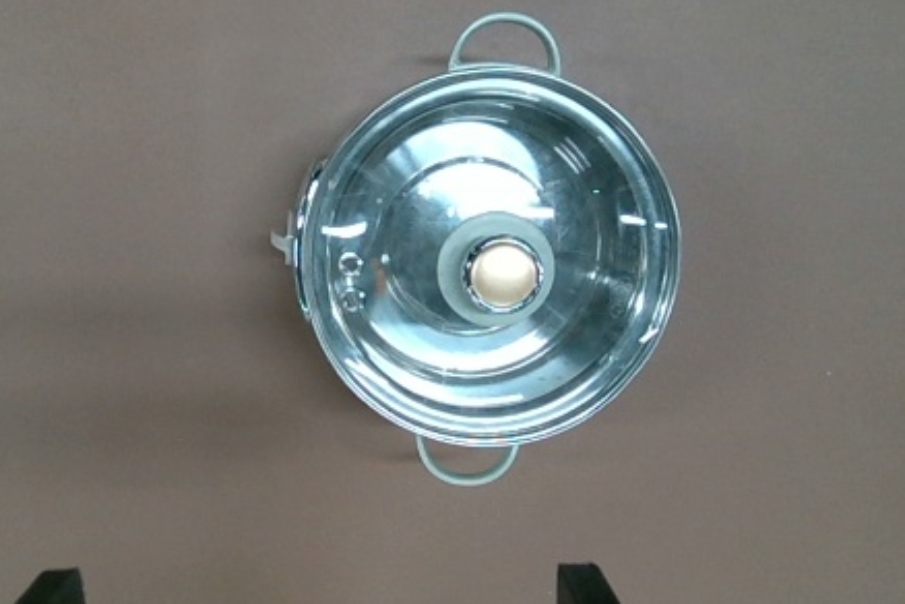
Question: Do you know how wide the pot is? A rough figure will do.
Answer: Around 24 centimeters.

